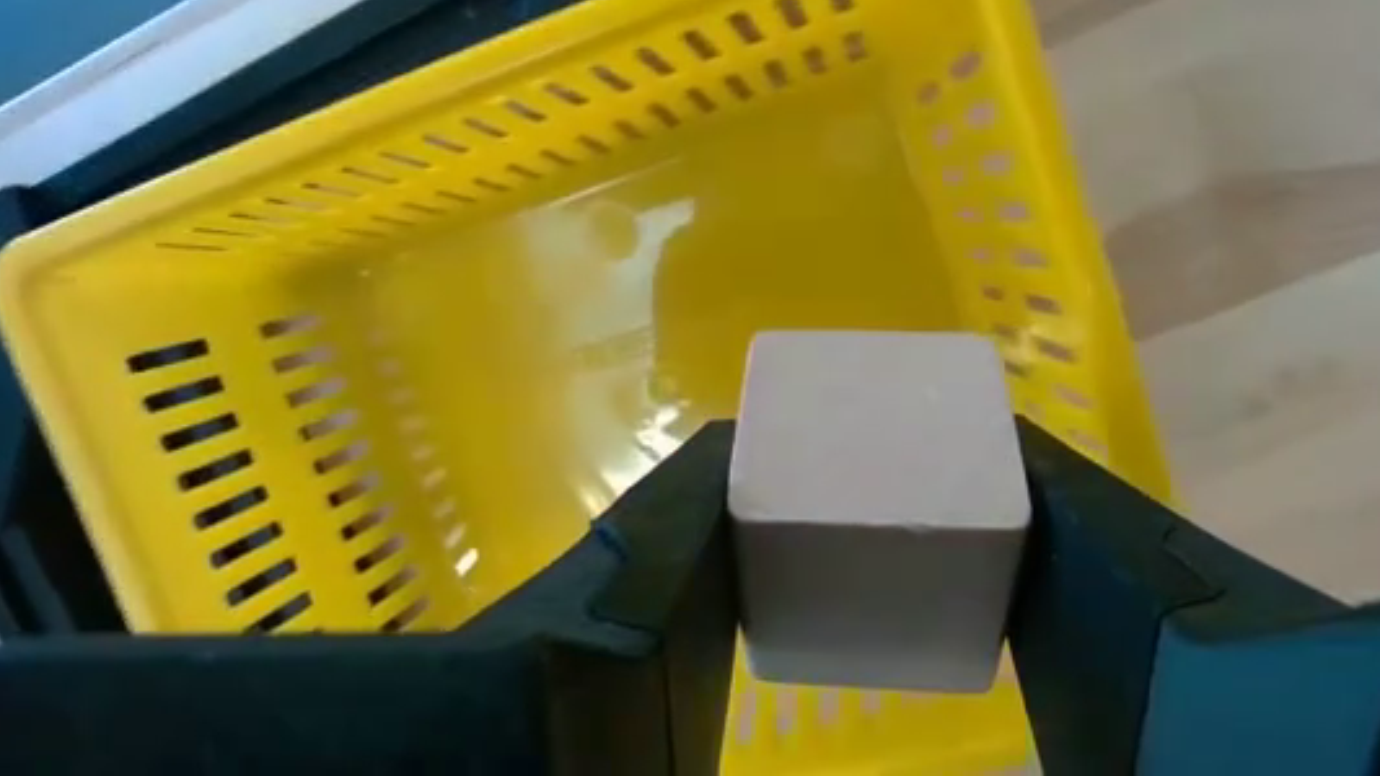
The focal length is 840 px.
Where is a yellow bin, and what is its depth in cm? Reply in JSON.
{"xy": [376, 337], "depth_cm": 17.0}
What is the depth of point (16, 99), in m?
0.173
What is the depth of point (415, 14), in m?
0.144
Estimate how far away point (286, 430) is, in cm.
15.2
